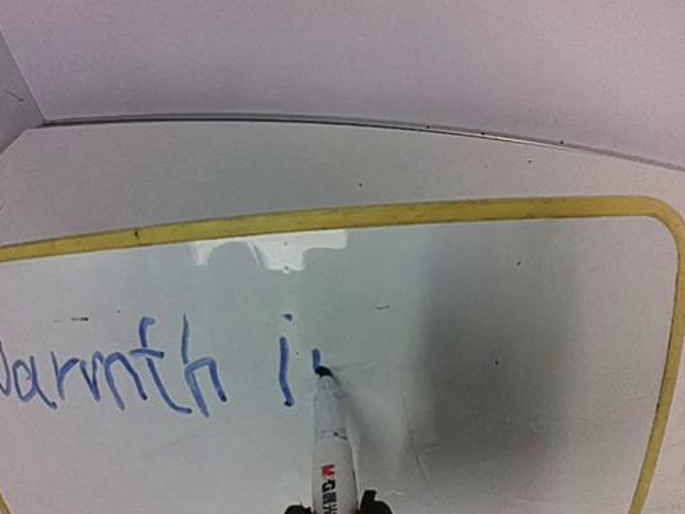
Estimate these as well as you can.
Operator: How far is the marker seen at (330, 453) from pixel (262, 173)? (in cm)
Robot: 41.2 cm.
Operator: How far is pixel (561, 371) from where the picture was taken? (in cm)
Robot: 13.5 cm.
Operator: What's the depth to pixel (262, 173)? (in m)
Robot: 0.487 m.
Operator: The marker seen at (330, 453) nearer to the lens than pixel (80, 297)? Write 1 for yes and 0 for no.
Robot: 1
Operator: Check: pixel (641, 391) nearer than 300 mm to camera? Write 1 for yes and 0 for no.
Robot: 1
